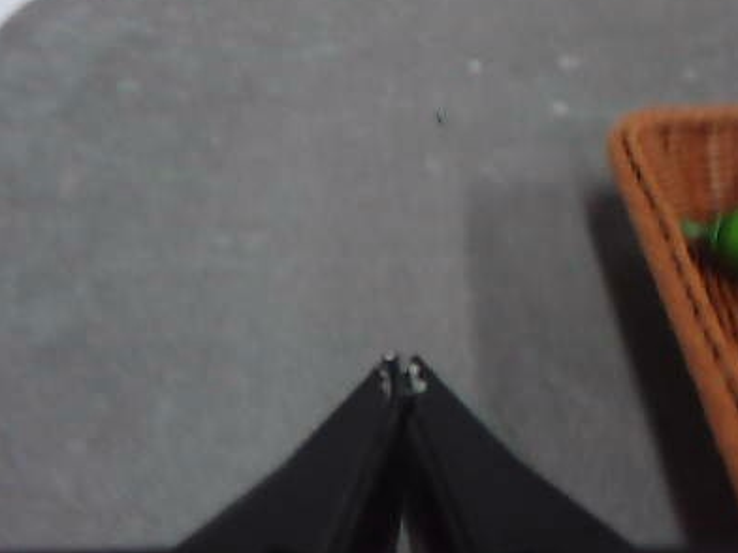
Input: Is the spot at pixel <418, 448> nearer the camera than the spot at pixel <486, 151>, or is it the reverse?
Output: The spot at pixel <418, 448>, I think.
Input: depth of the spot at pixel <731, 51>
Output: It's 589 mm away.
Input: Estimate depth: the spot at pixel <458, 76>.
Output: It's 578 mm away.
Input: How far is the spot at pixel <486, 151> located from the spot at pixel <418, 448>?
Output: ~404 mm
